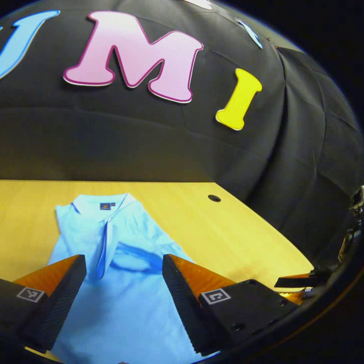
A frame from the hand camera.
Find the distance between the light blue shirt at pixel x=117, y=263 and the camera. Use cm. -> 21.2cm
Of the point at x=102, y=140 and the point at x=216, y=128, which one is farther from the camera? -> the point at x=216, y=128
how far away is the light blue shirt at pixel x=117, y=263 from the point at x=122, y=223
Use cm. -> 11.4cm
